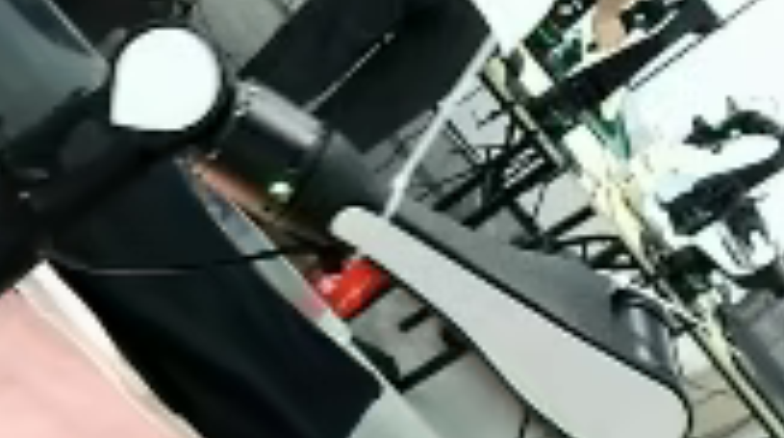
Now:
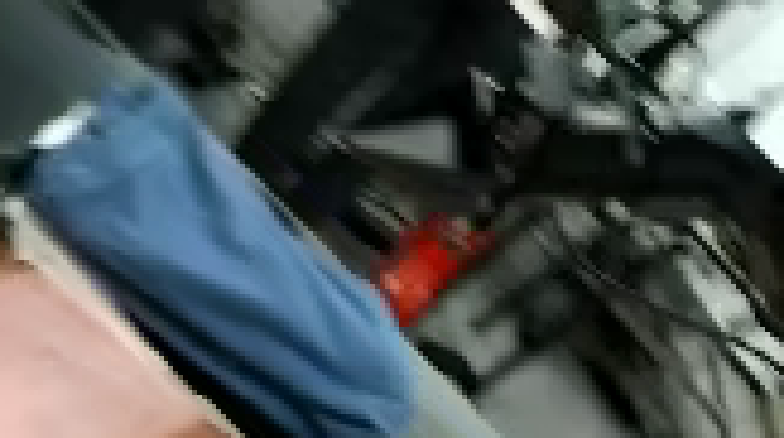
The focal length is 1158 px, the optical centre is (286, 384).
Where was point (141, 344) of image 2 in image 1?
[122, 374]
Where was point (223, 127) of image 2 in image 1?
hidden
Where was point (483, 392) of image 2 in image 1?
[410, 390]
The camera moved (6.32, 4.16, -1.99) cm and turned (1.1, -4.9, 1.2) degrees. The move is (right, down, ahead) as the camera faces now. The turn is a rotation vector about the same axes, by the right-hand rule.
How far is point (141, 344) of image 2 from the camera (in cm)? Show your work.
In image 1: (122, 374)
Lens distortion: small
Corrected for the turn = (122, 374) rotated by (-1.1, 4.9, -1.2) degrees = (222, 399)
Disparity in x = 222 - 141 = 81 px
Pixels from centre = 222 - 286 = -64 px
Depth = (focal length · move right - pixels from centre · move ahead) / disparity = (1158 · 6.32 - (-64) · (-1.99)) / 81 = (7318.56 - 127.36) / 81 = 7191.2 / 81 = 88.8 cm
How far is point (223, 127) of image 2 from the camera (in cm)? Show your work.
In image 1: hidden, so can't triangulate
Depth by eye ≈ 285.1 cm
